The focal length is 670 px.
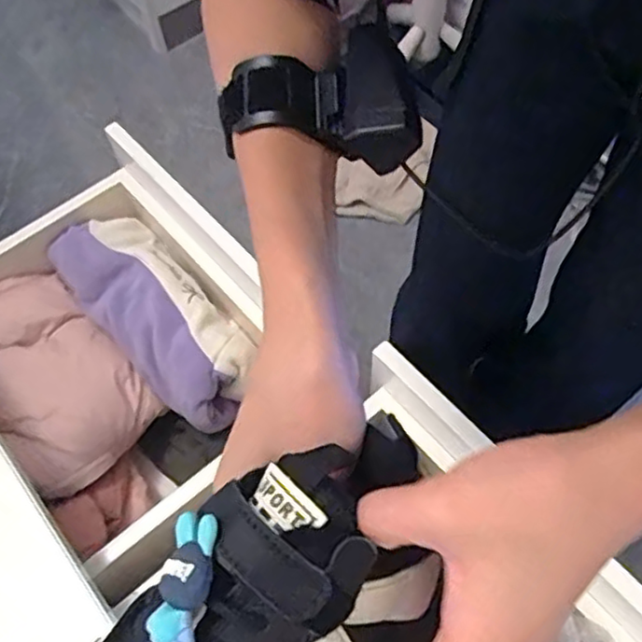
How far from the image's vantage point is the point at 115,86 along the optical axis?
4.893 ft

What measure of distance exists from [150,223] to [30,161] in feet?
2.076

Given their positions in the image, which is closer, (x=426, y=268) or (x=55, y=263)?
(x=426, y=268)

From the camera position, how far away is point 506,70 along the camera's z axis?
1.641 feet

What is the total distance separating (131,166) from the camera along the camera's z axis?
3.071ft

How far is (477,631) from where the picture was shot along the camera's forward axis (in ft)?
0.712

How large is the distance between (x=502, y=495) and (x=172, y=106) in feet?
4.676

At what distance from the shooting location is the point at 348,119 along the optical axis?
31.5 cm

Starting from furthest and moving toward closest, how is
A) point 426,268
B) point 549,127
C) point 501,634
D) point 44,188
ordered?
point 44,188, point 426,268, point 549,127, point 501,634

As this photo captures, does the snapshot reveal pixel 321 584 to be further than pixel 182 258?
No

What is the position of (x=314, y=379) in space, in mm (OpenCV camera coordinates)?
(-2, 23, 266)

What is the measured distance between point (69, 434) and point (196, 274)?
0.859 feet

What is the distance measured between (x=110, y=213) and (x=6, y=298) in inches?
7.02

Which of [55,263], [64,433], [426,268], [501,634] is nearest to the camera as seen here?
[501,634]

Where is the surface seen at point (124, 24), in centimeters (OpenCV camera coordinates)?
(-46.2, -69.7, 158.7)

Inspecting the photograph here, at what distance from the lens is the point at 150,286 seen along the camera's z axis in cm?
87.4

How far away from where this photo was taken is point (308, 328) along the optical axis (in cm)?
27.1

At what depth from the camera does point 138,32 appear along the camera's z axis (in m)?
1.536

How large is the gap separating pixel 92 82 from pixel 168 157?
0.953 feet

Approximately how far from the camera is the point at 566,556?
0.705 ft

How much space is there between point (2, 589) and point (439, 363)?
548mm

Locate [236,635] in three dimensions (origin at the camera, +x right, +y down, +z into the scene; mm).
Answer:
(-27, 102, 219)

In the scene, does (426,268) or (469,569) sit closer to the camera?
(469,569)
